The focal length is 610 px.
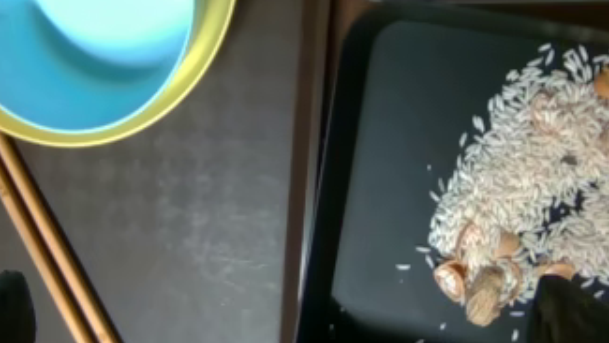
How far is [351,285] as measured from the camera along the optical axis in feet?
1.02

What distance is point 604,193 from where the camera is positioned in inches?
10.80

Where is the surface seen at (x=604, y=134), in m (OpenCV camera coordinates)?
(0.127, -0.016, 0.264)

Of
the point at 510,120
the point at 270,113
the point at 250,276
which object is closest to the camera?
the point at 510,120

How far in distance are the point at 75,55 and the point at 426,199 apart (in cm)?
18.6

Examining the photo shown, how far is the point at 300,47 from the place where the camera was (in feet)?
0.93

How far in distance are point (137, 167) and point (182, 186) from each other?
26mm

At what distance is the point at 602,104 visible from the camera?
26.3 cm

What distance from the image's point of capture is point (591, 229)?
0.916ft

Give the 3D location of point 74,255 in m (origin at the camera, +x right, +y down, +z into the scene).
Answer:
(-0.127, 0.046, 0.335)

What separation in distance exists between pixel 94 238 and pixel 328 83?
15.4 cm

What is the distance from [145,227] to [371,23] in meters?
0.16

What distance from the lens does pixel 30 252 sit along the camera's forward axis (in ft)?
1.10

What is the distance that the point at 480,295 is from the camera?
292 mm

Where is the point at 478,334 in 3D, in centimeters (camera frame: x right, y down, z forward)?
(8.3, 7.7, 30.5)

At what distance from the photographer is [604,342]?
0.261 feet

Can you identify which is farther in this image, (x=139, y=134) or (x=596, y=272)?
(x=139, y=134)

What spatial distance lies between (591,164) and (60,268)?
0.900 ft

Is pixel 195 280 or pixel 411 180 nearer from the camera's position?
pixel 411 180

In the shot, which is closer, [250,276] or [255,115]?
[255,115]

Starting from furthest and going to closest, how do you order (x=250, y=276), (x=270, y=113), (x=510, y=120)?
(x=250, y=276) → (x=270, y=113) → (x=510, y=120)

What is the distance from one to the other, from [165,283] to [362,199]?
0.12 metres

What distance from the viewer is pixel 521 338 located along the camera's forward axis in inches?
11.87
